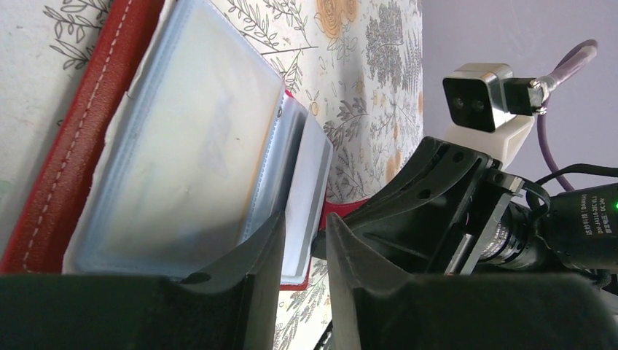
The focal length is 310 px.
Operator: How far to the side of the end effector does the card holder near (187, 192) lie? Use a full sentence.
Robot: To line the gripper up with the card holder near (187, 192), it needs to move 4.2 centimeters to the left.
